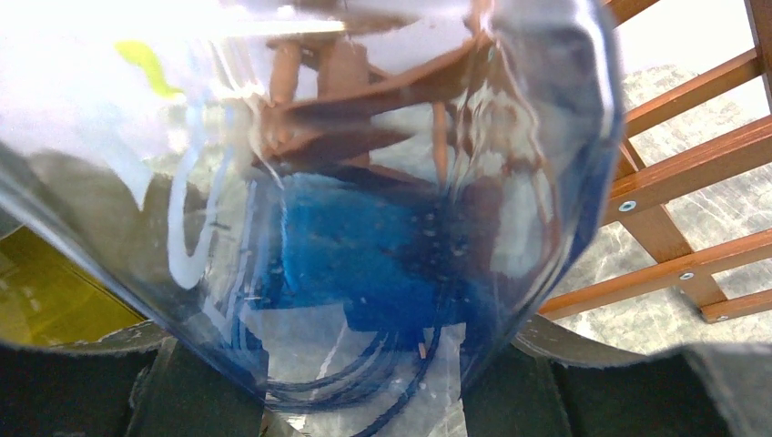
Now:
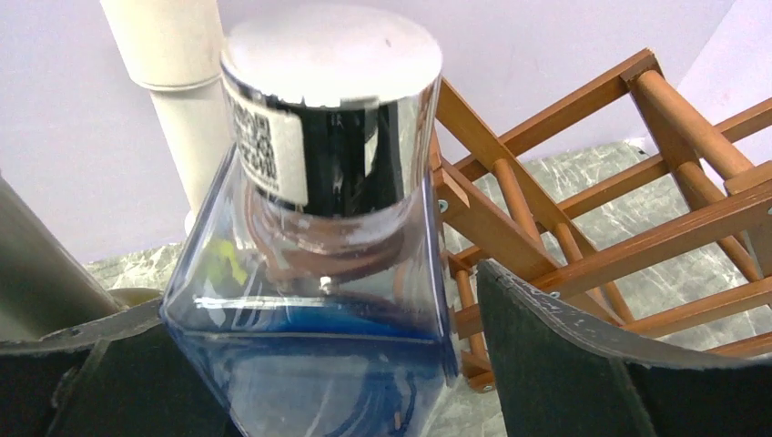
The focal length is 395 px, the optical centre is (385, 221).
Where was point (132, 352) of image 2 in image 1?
on the gripper
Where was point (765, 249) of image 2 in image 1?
out of view
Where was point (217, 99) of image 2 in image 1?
out of view
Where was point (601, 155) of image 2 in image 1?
[653, 79]
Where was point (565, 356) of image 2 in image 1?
on the gripper
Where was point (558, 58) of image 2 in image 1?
out of view
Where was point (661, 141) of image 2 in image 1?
[763, 26]
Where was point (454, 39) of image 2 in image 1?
out of view
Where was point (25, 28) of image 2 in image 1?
out of view
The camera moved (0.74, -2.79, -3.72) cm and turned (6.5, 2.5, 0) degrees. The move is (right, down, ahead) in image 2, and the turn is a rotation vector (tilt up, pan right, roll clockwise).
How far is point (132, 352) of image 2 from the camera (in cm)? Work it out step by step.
Same point in image 1: it moves with the camera, so can't triangulate
Depth by eye ≈ 7.4 cm
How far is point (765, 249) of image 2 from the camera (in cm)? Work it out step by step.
Same point in image 1: out of view, so can't triangulate
Depth by eye ≈ 21.3 cm
